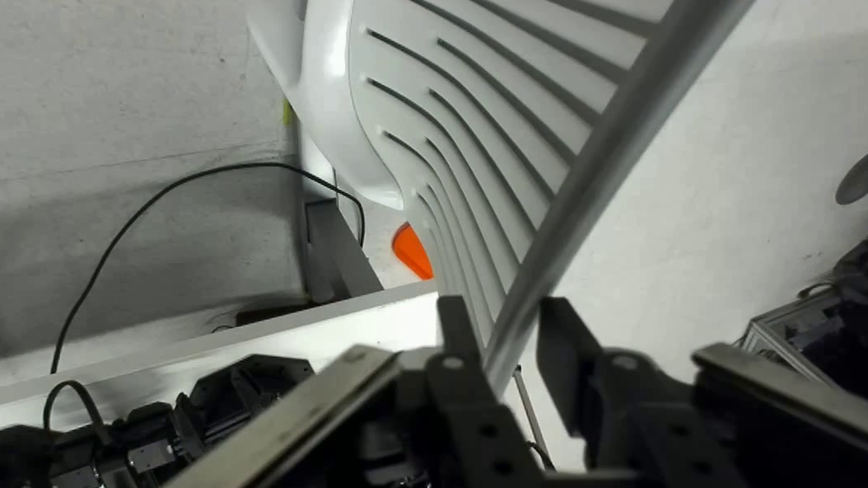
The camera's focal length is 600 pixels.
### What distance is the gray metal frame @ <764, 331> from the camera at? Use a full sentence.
The distance between the lens and the gray metal frame @ <764, 331> is 2.356 m.

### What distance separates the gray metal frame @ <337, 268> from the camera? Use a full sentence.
Seen from the camera, the gray metal frame @ <337, 268> lies at a depth of 1.062 m.

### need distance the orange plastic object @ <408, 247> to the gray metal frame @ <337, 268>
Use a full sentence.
The actual distance between the orange plastic object @ <408, 247> and the gray metal frame @ <337, 268> is close to 0.431 m.

